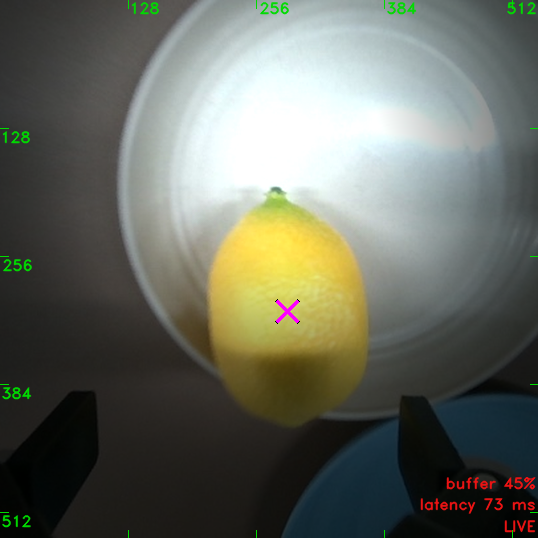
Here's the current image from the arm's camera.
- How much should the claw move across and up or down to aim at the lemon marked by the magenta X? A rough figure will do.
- 1 centimeter to the right / 3 centimeters up
